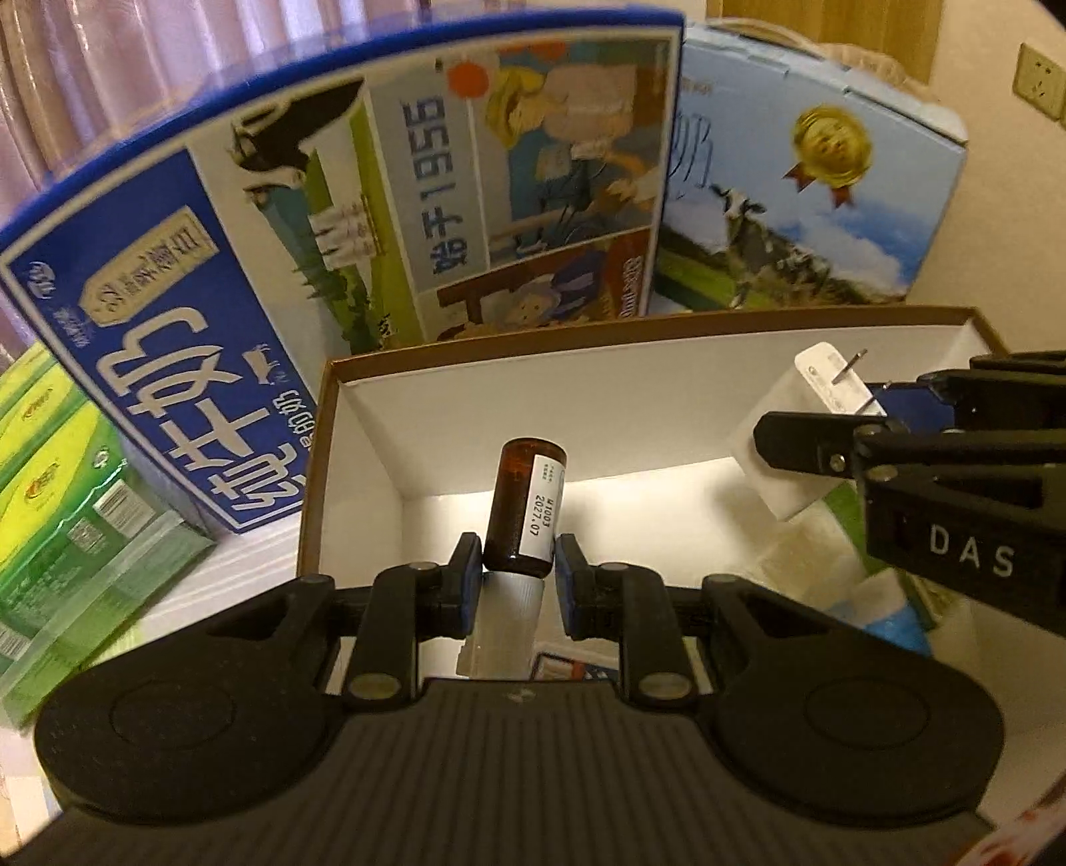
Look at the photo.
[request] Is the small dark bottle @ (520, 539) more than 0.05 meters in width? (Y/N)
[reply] N
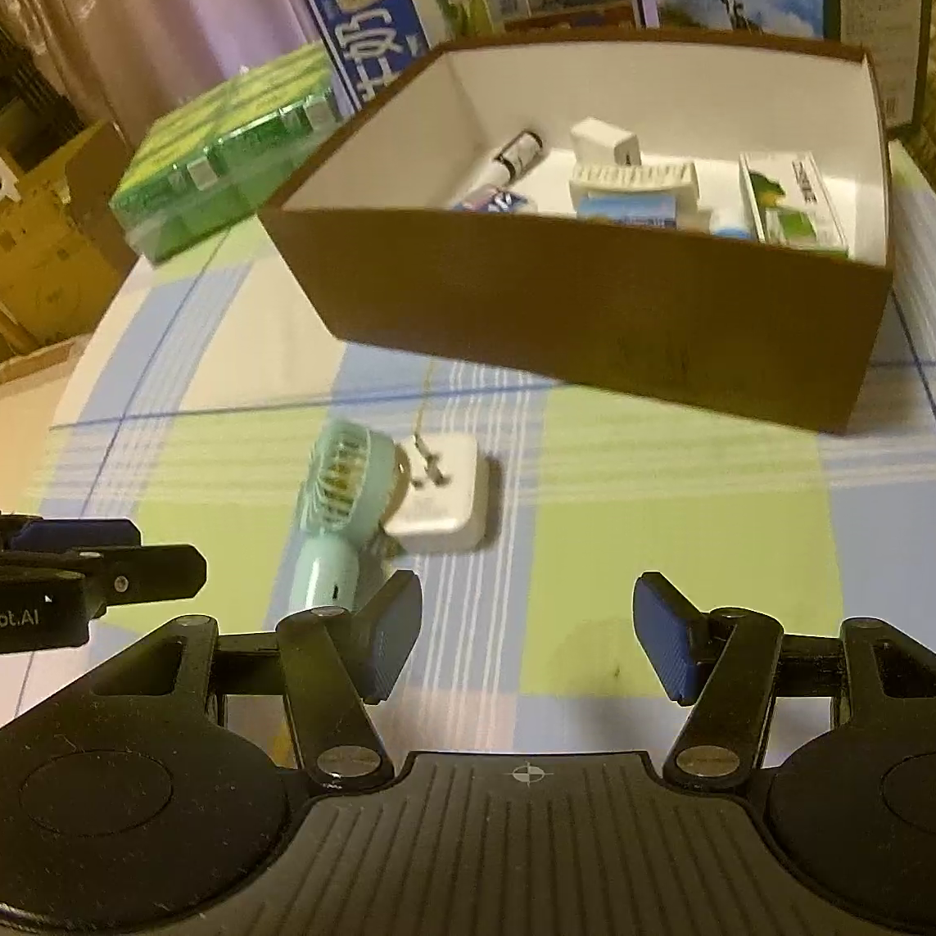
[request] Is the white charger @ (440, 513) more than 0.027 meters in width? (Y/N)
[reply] Y
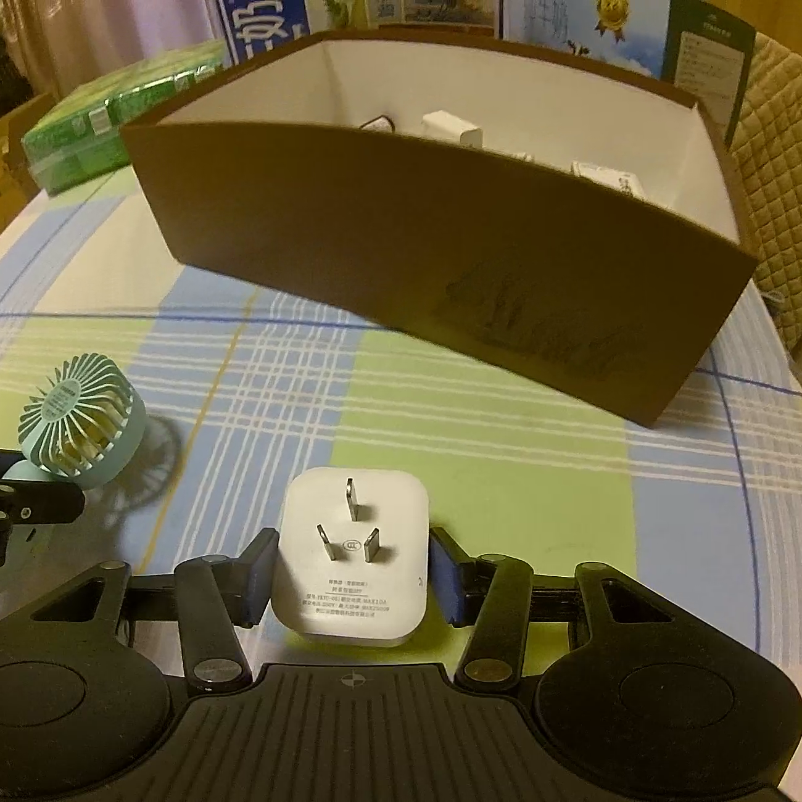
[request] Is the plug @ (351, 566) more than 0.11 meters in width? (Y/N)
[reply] N
